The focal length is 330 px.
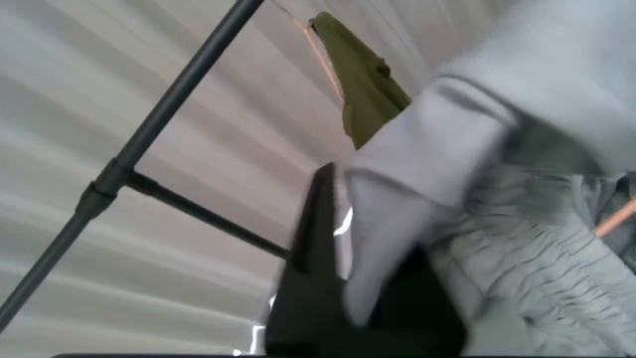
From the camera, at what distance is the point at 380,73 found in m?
0.663

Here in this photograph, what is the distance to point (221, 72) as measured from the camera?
104.0 cm

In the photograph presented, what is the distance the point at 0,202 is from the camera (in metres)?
0.897

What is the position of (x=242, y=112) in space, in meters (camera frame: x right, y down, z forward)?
(-0.259, -0.240, 1.139)

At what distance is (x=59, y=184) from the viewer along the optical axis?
3.126 ft

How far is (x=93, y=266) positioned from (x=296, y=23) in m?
1.105

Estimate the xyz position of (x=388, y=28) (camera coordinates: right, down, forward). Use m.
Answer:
(0.278, -0.587, 1.231)

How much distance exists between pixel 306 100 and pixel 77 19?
717 millimetres

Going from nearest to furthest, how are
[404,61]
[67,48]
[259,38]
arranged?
[67,48]
[259,38]
[404,61]

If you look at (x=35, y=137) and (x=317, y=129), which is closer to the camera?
(x=35, y=137)

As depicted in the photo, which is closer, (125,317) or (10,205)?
(10,205)

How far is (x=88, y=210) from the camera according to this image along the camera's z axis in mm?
411

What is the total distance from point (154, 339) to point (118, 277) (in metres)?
0.370

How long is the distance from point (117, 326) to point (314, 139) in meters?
1.090

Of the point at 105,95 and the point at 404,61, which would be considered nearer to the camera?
the point at 105,95

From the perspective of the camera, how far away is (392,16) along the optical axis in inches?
48.06

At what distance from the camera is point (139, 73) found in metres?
0.934

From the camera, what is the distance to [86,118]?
91.7cm

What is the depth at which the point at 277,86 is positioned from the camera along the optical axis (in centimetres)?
115.0

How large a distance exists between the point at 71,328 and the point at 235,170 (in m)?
0.844

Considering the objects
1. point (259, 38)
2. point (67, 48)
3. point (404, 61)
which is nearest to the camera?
point (67, 48)

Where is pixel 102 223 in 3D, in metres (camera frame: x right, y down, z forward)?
(-0.725, 0.145, 1.081)

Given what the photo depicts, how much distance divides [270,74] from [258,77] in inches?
1.74
